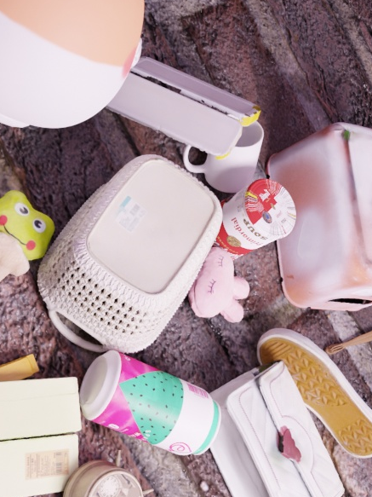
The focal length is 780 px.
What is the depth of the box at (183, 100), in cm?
111.5
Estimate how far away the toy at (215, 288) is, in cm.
110.6
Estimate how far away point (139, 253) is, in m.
0.923
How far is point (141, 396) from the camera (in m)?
0.926
